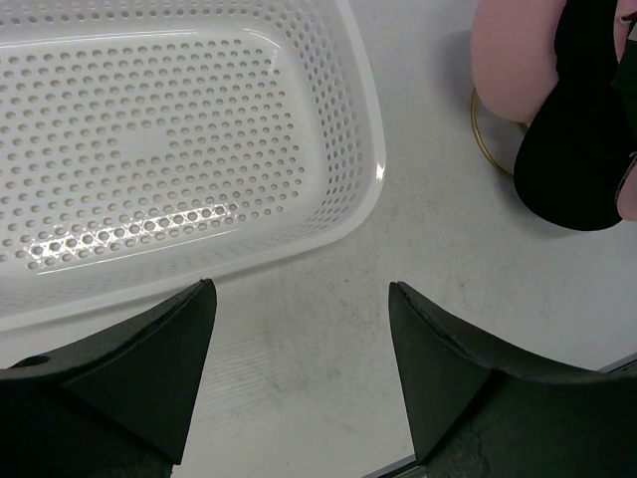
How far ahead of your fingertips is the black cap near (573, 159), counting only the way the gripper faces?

0.206m.

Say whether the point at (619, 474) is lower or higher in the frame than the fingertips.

Lower.

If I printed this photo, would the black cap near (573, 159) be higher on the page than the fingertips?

Yes.

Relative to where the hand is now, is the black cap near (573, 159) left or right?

Right.

